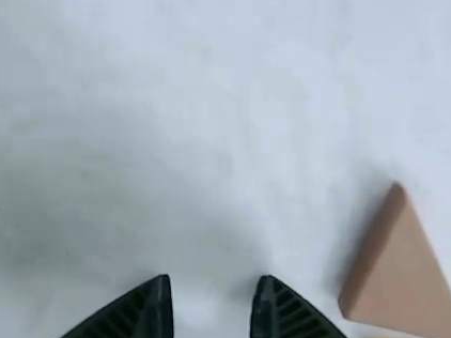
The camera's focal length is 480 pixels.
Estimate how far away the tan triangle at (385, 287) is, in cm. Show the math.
Physical size ≈ 2.5 cm
Opposite edges: (339, 308), (438, 264)
Size in the image = sqrt((438 - 339)^2 + (308 - 264)^2) = 108 px
Distance from the camera = focal length * physical size / size in the image = 480 * 2.5 / 108 = 11.1 cm
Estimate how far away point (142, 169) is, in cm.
11.0
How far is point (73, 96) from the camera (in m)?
0.104
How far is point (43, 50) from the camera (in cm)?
10.0
